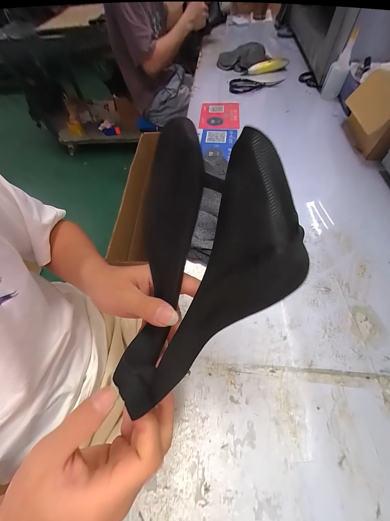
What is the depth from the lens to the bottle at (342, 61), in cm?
54.9
